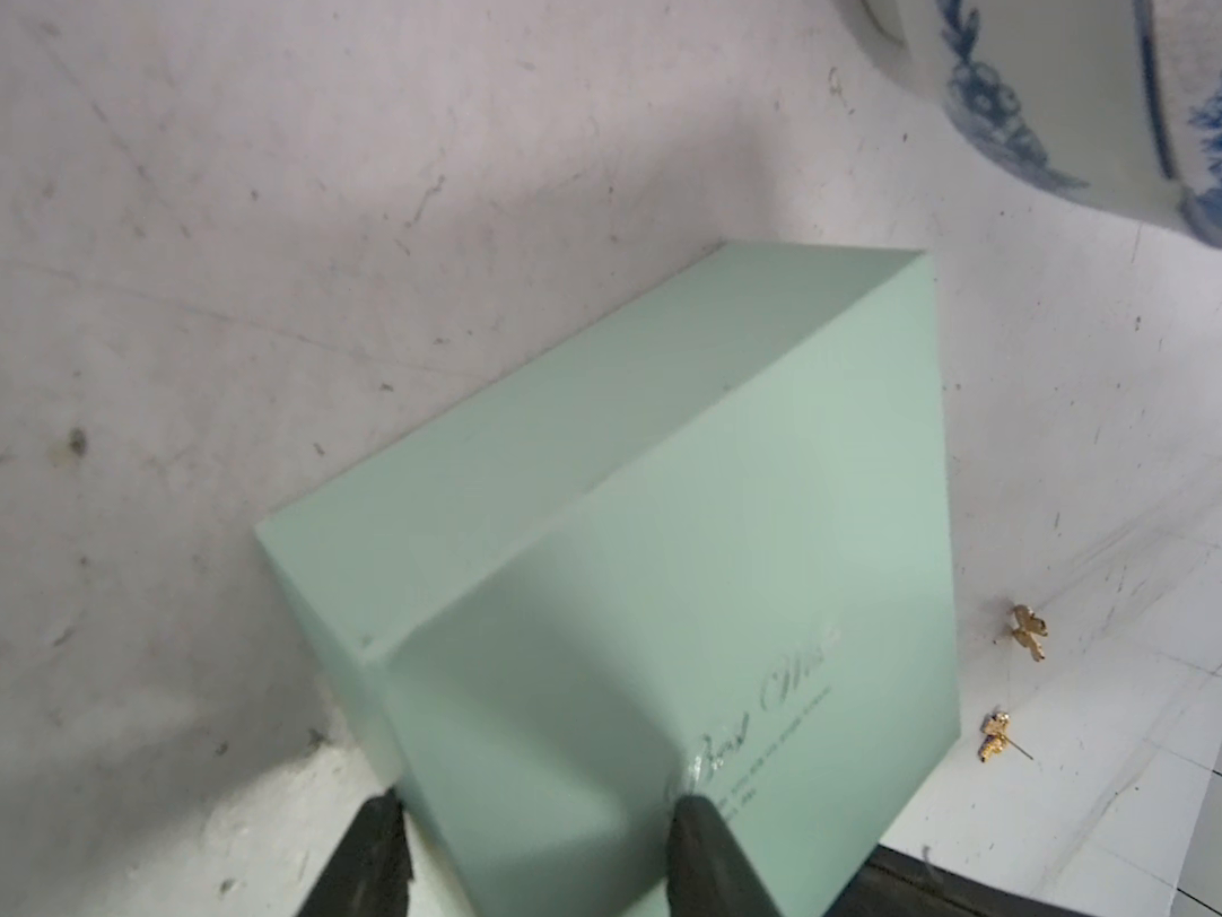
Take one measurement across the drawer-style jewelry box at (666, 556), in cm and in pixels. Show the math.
Physical span ≈ 9.4 cm
Endpoints: (547, 353), (854, 875)
Span in the image = √((854 − 547)² + (875 − 353)²) = 606 px
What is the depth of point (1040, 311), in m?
0.208
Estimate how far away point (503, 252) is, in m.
0.103
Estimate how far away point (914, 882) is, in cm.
13.0
